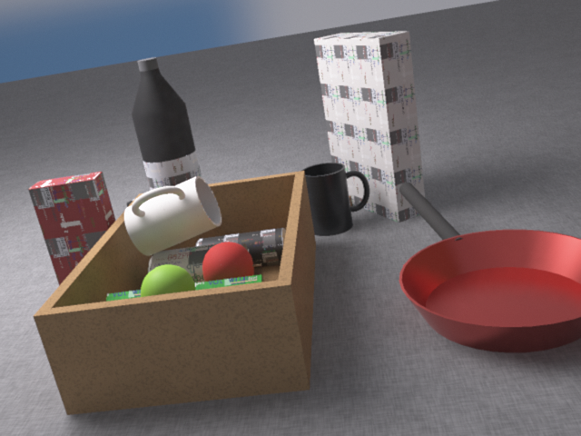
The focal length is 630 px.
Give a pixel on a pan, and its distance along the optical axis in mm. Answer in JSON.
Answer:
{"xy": [496, 284], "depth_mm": 773}

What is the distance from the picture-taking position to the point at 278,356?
63.0cm

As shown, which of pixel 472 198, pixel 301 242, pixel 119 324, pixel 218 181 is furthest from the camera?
pixel 218 181

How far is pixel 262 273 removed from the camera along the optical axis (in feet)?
3.00

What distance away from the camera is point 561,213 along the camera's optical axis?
3.120ft

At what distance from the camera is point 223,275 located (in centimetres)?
73.6

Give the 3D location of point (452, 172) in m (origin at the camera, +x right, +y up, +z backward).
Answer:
(0.311, 0.088, -1.214)

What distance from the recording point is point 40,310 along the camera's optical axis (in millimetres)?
640

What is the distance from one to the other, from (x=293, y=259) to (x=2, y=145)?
80.02 inches

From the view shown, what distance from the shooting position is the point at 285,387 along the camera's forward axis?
0.64m

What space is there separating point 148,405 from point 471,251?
0.44m

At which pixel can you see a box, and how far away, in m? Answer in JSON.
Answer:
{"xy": [372, 115], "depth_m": 0.993}

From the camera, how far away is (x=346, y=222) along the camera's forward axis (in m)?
1.02

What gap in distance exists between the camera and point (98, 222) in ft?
2.90

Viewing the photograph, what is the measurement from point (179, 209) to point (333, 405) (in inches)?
13.38

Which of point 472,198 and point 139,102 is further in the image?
point 472,198

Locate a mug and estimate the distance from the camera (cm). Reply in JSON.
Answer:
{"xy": [332, 197], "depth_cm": 99.3}

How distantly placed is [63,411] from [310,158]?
0.92 meters

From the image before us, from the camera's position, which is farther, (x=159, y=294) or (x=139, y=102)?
(x=139, y=102)

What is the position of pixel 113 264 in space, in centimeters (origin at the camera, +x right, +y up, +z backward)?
(-22.7, -6.0, -81.5)
